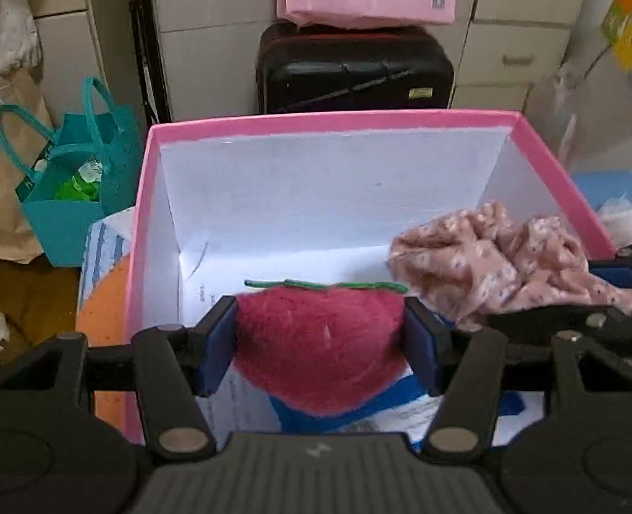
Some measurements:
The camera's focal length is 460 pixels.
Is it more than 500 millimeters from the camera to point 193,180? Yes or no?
No.

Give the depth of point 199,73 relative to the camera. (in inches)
Looks like 35.3 inches.

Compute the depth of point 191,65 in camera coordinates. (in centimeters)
The depth is 87.7 centimeters.

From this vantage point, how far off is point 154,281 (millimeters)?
Estimated at 195 millimeters.

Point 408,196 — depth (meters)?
Approximately 0.275 meters.

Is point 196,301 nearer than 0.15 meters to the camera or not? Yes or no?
No.

